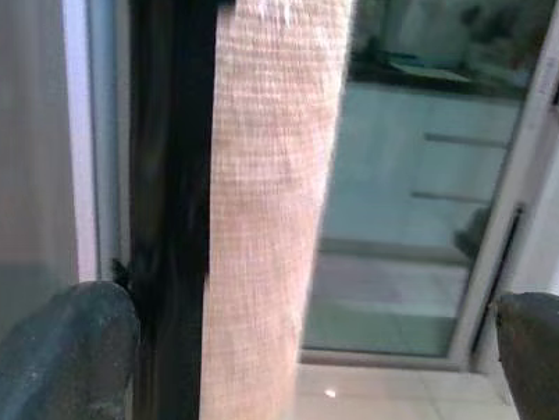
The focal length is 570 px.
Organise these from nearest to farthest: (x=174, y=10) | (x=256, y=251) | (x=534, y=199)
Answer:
(x=174, y=10) < (x=256, y=251) < (x=534, y=199)

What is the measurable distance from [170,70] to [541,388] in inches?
2.81

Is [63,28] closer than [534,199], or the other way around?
[63,28]

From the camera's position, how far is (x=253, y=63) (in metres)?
0.09

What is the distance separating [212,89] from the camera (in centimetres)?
8.3

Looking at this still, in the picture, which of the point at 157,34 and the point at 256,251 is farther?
the point at 256,251

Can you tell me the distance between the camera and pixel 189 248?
0.09 meters

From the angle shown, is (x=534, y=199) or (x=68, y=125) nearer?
(x=68, y=125)

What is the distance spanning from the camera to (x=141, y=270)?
0.298 feet

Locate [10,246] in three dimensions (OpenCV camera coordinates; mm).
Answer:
(-49, 7, 102)

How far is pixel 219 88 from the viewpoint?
0.09m

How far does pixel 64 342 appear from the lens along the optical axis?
0.07m

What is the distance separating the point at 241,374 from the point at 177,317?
0.03 metres

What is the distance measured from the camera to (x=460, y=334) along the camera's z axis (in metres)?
1.34

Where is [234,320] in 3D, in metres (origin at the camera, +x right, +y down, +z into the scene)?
(-0.009, 0.022, 0.110)

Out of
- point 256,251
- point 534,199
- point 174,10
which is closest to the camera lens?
point 174,10

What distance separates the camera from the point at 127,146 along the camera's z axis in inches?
3.58

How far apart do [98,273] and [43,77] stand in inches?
1.35

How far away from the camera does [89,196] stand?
3.75 inches

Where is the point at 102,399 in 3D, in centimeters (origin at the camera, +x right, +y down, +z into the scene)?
(-2.6, 2.8, 8.0)

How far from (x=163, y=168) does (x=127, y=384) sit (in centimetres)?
3.5

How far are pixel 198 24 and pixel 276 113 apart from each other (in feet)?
0.08
